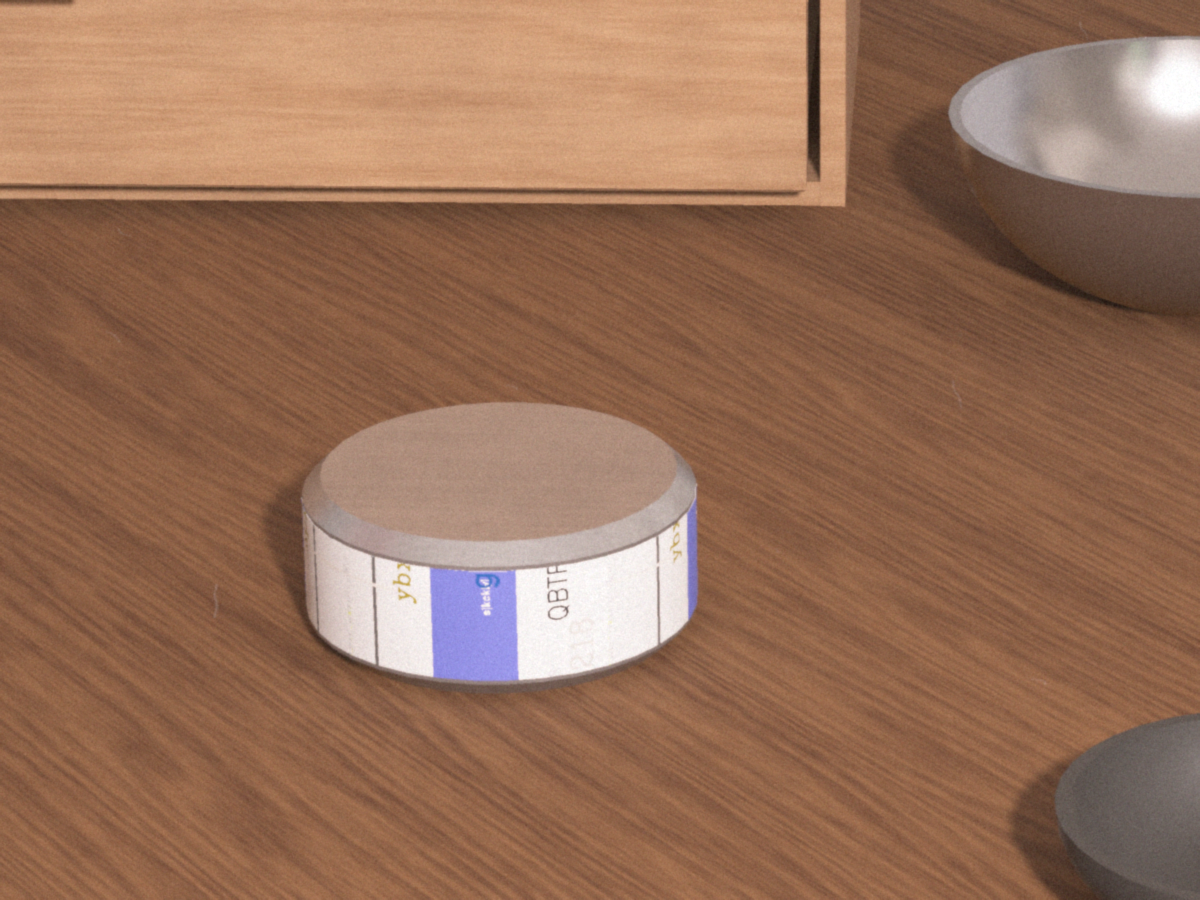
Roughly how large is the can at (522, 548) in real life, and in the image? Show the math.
Real size ≈ 8.4 cm
Endpoints: (304, 548), (696, 548)
Apparent size = 696 - 304 = 392 px
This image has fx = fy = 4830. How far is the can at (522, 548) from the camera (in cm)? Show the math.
Distance = focal length × real size / apparent size = 4830 × 8.4 / 392 = 103.5 cm
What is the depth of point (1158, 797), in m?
0.94
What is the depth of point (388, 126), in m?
1.28
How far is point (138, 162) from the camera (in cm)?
129.1
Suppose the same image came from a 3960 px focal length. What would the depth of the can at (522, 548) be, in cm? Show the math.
Distance = focal length × real size / apparent size = 3960 × 8.4 / 392 = 84.9 cm
